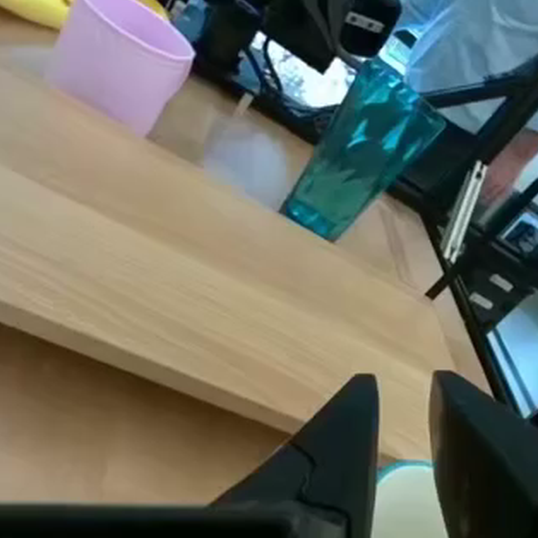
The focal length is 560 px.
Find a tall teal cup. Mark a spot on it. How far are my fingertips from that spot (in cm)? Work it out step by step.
Where the fingertips would meet: pixel (397, 391), depth ~ 11.0 cm
Tall teal cup: pixel (384, 127), depth ~ 47.5 cm
Ahead = object depth - fingertip depth = 47.5 - 11.0 = 36.5 cm
Right of the fingertips ~ 2.3 cm
Down from the fingertips ~ -16.2 cm
Total distance = sqrt(ahead**2 + right**2 + down**2) = sqrt(36.5**2 + 2.3**2 + (-16.2)**2) = 40.0 cm
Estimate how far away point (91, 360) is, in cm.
26.8
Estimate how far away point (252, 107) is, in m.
0.72
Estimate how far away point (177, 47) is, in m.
0.42
